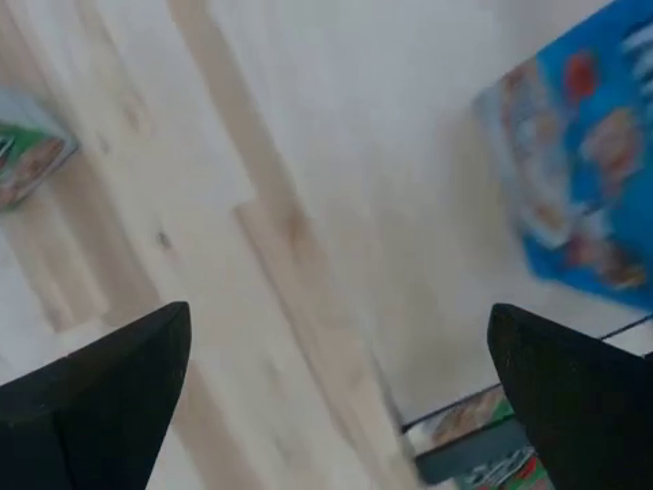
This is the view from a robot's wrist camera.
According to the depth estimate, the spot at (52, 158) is 28.0 cm from the camera.
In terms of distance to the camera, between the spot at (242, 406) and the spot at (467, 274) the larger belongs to the spot at (242, 406).
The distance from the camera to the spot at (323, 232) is 16.0 cm.
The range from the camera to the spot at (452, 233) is 16.2 cm.
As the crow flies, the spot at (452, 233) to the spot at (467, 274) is 1.6 cm.
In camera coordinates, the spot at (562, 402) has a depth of 8.2 cm.
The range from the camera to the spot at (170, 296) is 30.8 cm.
